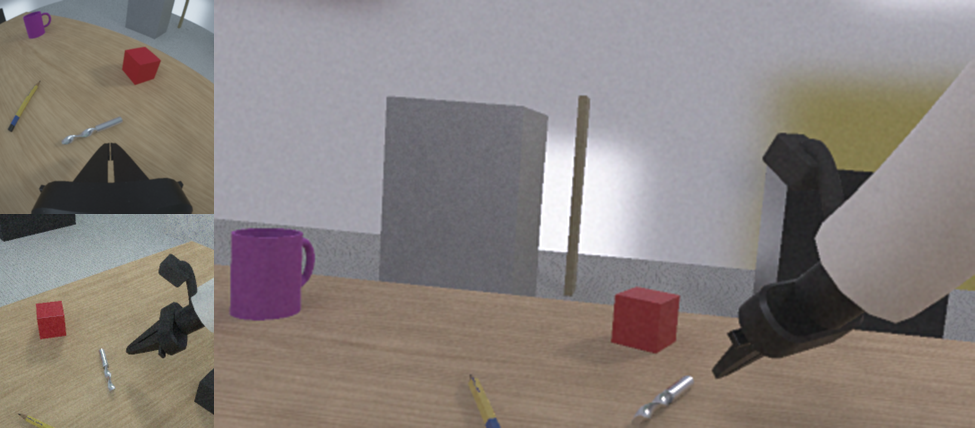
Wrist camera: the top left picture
Operator: which of point (194, 107) and the mug at (35, 24) does the camera see from farther away
Reply in plain English.
Robot: The mug at (35, 24) is farther.
Operator: Pick the farther one: point (155, 162) or the pencil at (23, 107). Reply in plain English.
Robot: The pencil at (23, 107) is further.
Operator: In this photo, does the cube at (140, 65) lie less than 7 inches from the point the shot was taken from? True or false?
Robot: false
Operator: In terms of distance to the camera, which is greater: point (58, 106) or point (185, 36)? Reply in plain English.
Robot: Farther: point (185, 36)
